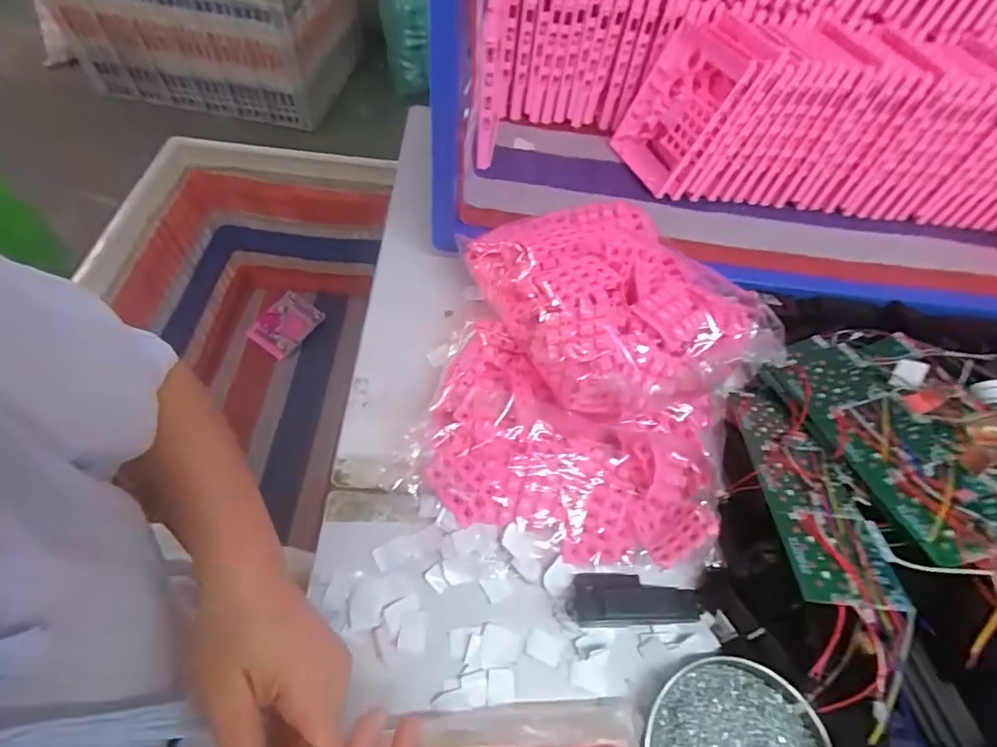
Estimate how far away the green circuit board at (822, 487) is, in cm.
41.2
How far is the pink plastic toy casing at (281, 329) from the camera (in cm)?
128.1
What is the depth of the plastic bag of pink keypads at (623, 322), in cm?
46.1
